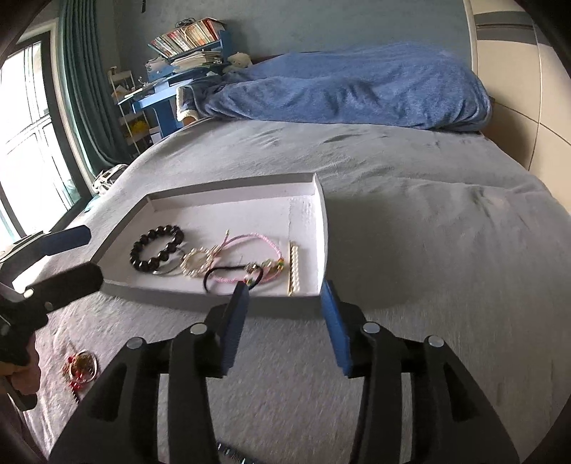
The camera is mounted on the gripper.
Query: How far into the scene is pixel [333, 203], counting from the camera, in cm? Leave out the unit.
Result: 29.4
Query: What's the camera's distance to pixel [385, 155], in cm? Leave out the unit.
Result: 41.3
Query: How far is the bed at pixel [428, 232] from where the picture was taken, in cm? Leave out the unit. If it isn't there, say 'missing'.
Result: 22.4
